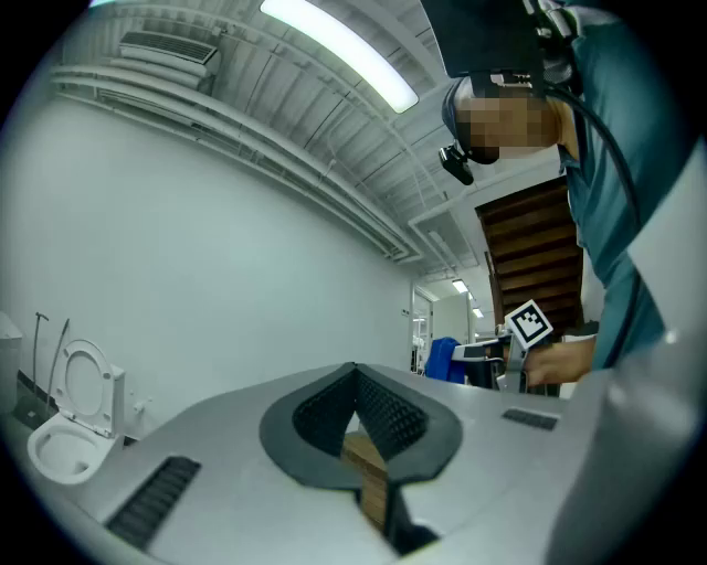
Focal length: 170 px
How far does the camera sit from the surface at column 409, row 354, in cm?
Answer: 245.8 cm
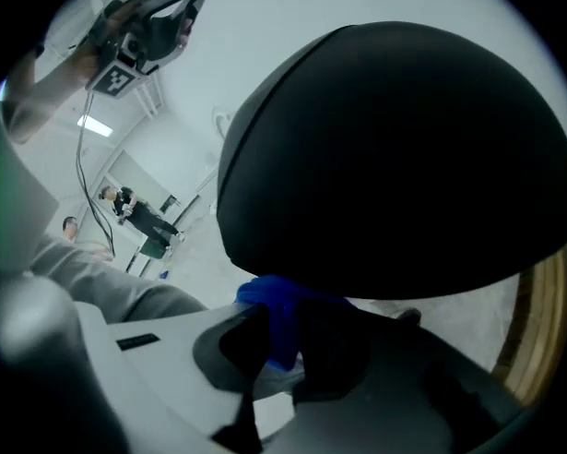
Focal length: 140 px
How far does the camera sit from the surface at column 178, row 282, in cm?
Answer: 135.2 cm
